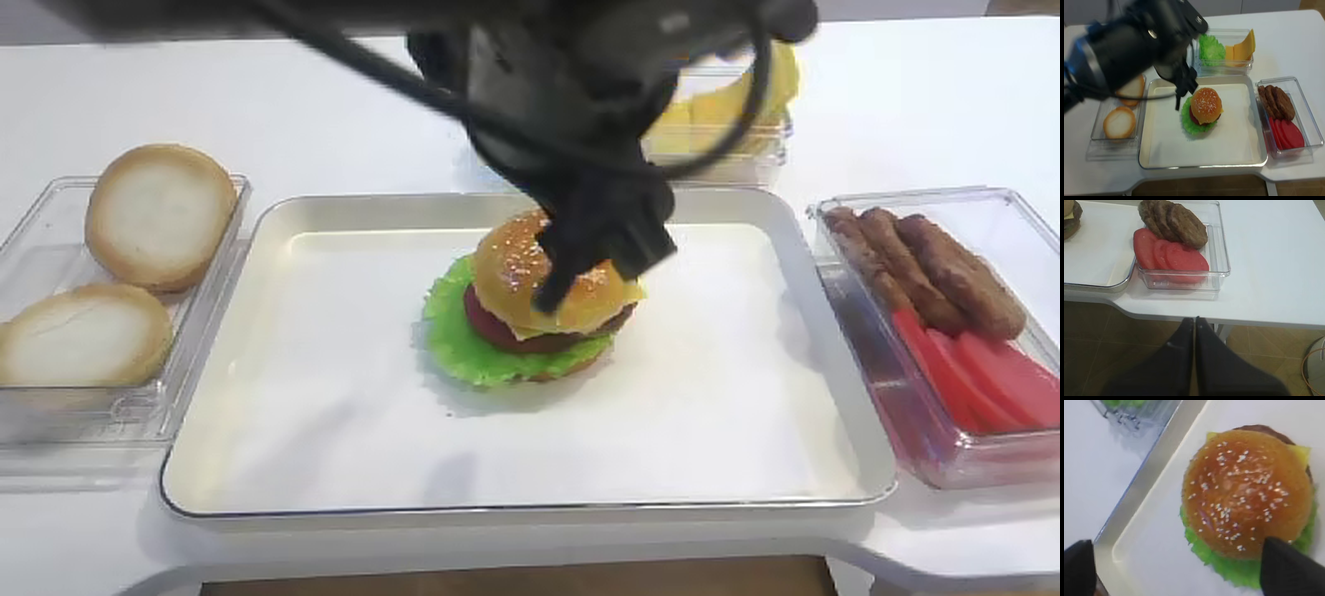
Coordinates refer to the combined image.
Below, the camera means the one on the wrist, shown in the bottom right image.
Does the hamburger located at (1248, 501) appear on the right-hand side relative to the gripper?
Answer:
Yes
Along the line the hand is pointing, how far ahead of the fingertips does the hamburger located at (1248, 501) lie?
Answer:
Approx. 6.1 cm
